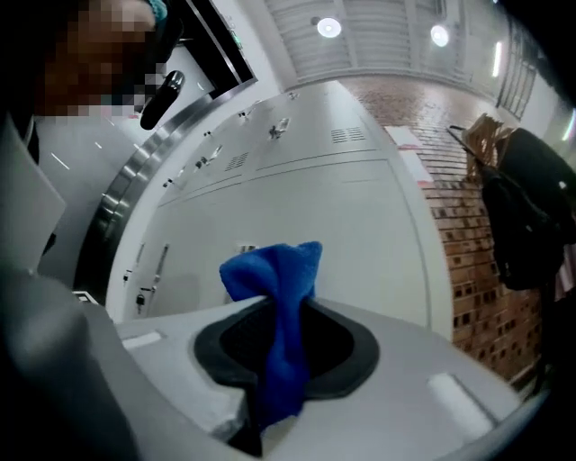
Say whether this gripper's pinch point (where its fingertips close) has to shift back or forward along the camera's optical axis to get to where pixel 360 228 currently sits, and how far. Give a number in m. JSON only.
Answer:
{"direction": "forward", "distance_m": 0.050}

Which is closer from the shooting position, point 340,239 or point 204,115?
point 340,239

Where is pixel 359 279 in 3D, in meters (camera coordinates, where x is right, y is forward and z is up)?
(0.076, 0.133, -0.056)

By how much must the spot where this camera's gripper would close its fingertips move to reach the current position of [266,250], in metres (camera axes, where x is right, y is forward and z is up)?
(-0.012, 0.008, 0.034)

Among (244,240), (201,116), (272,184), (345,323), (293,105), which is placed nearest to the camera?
(345,323)

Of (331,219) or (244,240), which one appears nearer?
(331,219)

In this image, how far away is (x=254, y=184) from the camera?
0.880 feet

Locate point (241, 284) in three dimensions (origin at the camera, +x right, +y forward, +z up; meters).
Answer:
(-0.042, 0.112, -0.049)

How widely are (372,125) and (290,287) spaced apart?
373 millimetres

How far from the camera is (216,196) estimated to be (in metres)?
0.30

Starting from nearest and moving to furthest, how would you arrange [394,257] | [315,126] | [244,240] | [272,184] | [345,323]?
[345,323]
[394,257]
[244,240]
[272,184]
[315,126]

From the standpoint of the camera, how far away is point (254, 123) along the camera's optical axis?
1.611 feet

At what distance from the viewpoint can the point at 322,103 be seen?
0.39 m

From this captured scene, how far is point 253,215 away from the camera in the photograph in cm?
22.7

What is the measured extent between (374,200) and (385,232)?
48mm

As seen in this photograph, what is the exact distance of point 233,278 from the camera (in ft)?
0.37

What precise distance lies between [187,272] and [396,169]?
1.365 feet

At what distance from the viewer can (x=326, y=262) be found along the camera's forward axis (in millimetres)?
154

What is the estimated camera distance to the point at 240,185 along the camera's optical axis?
282 mm

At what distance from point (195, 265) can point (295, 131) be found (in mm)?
399

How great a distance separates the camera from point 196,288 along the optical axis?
0.20m

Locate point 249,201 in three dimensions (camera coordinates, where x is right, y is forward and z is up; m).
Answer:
(-0.075, 0.248, 0.051)

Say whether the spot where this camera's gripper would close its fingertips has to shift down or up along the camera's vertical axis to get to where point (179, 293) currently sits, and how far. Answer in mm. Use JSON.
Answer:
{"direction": "down", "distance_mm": 76}

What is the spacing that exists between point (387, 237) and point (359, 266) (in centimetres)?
4.9

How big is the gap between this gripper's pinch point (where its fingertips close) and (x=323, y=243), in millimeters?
84

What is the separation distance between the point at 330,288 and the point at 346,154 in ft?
0.74

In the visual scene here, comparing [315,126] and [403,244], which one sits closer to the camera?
[403,244]
